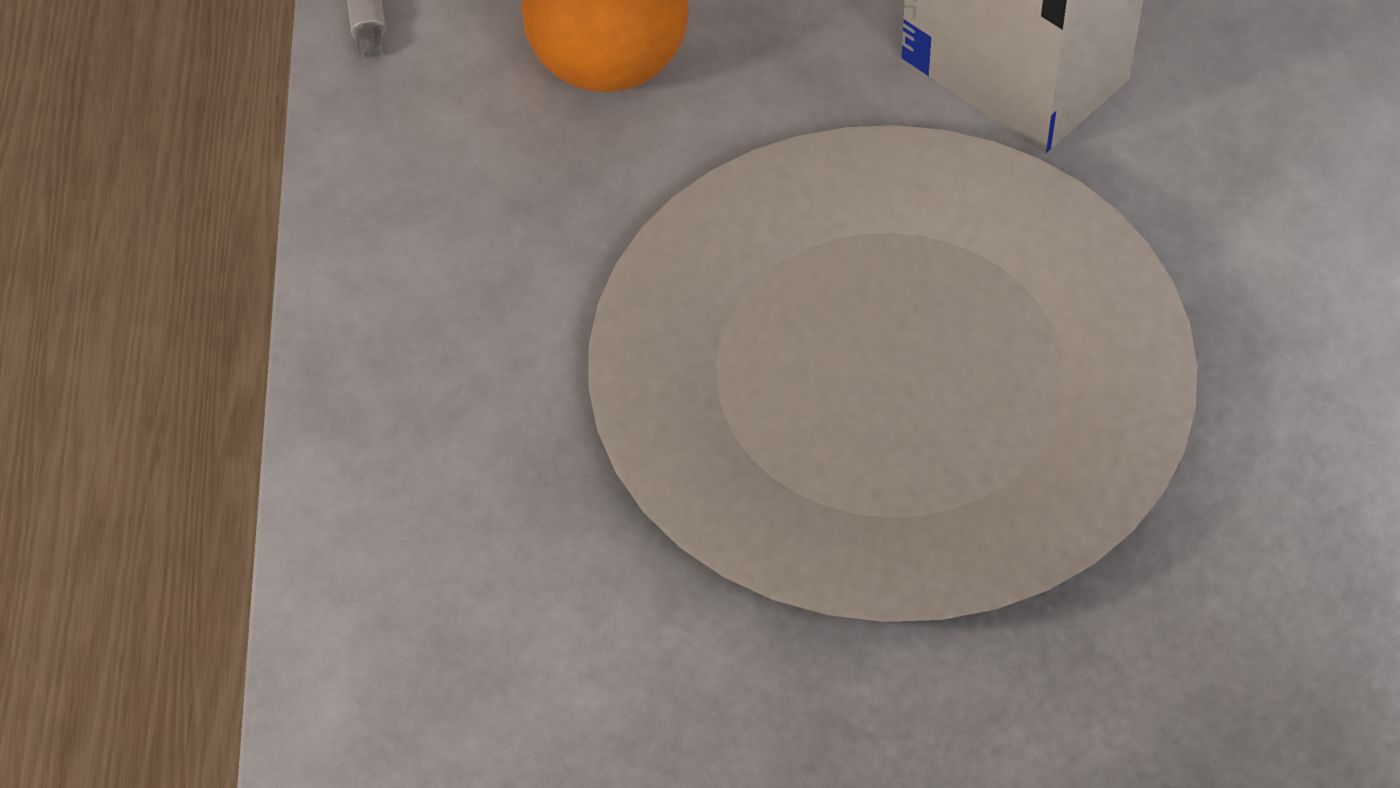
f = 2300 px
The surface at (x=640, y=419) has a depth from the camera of 101 centimetres.
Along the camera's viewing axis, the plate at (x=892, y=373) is 103 centimetres out.
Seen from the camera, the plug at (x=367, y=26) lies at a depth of 115 centimetres.
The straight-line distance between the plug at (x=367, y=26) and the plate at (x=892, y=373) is 33 centimetres.
